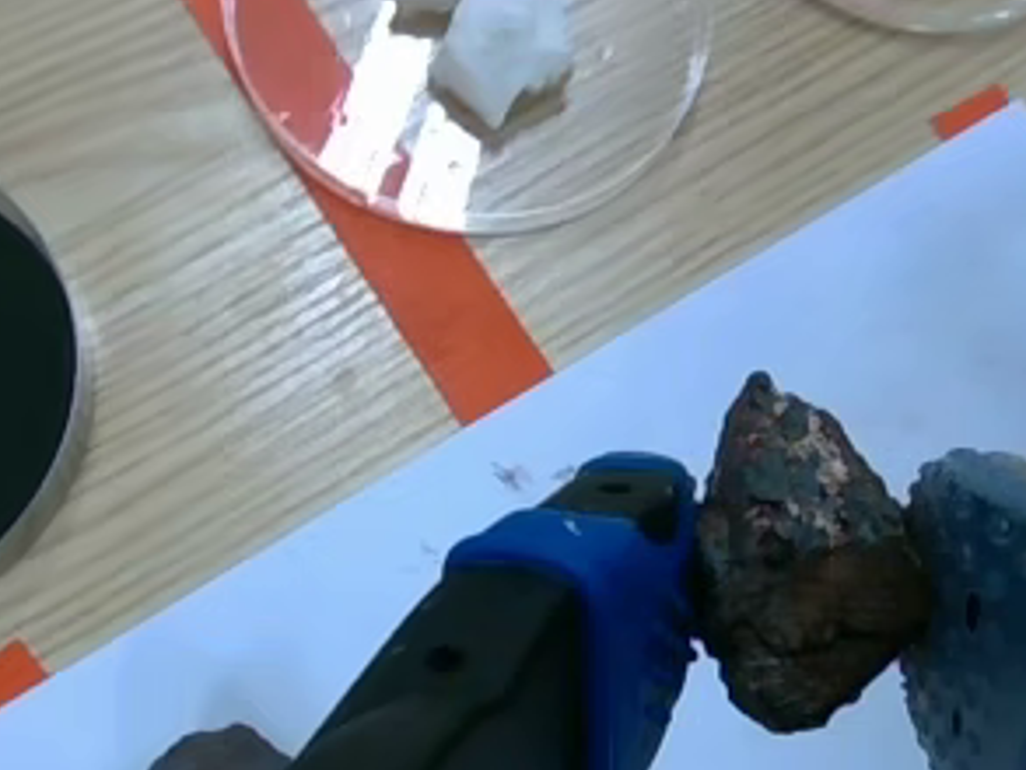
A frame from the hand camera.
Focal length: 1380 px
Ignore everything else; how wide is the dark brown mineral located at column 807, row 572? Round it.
It measures about 2 cm.
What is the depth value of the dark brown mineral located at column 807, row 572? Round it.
Depth: 13 cm.
